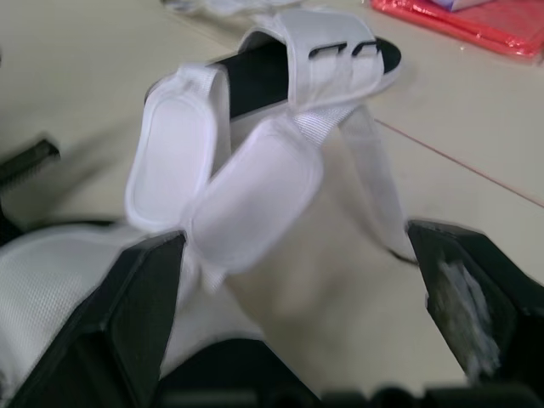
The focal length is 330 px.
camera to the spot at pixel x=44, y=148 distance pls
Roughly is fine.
About 0.24 m.
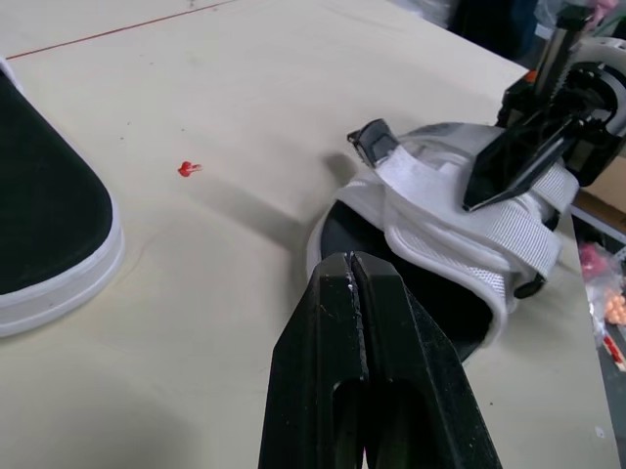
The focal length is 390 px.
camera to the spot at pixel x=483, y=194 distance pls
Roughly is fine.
About 0.17 m.
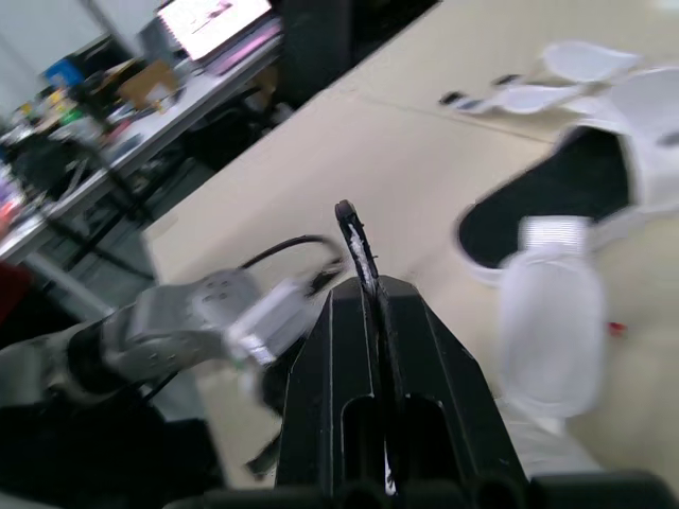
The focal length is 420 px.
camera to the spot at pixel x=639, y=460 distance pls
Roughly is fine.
About 0.20 m.
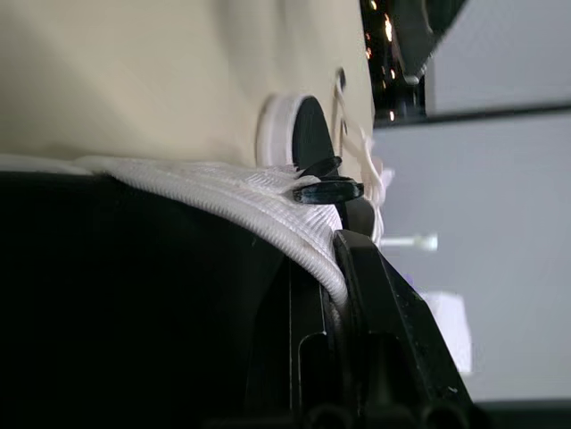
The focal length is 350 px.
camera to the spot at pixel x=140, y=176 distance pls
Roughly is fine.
About 0.08 m.
